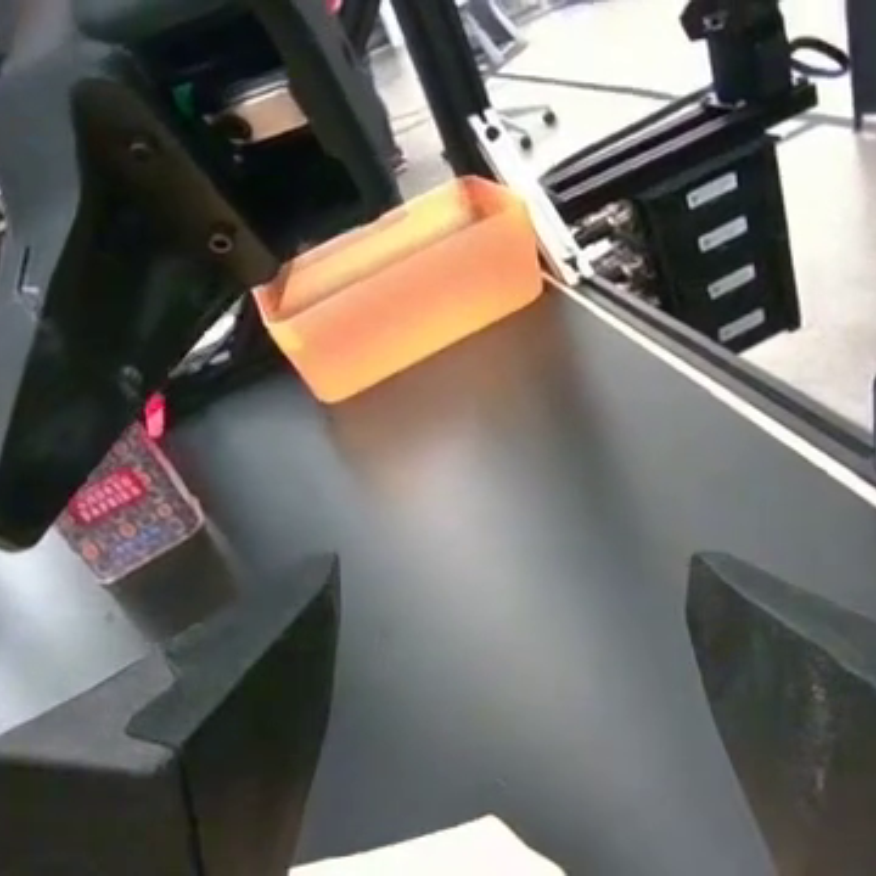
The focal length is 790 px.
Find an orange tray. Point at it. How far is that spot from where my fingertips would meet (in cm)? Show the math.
Where the fingertips would meet: at (518, 583), depth ≈ 11.0 cm
Orange tray: at (419, 278), depth ≈ 49.6 cm
Forward = object depth - fingertip depth = 49.6 - 11.0 = 38.6 cm
Right of the fingertips ≈ -2.6 cm
Down from the fingertips ≈ -12.4 cm
Distance = √(forward² + right² + down²) = √(38.6² + (-2.6)² + (-12.4)²) = 40.6 cm
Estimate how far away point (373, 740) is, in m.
0.280
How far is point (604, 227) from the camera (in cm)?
65.1
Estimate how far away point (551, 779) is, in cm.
24.2
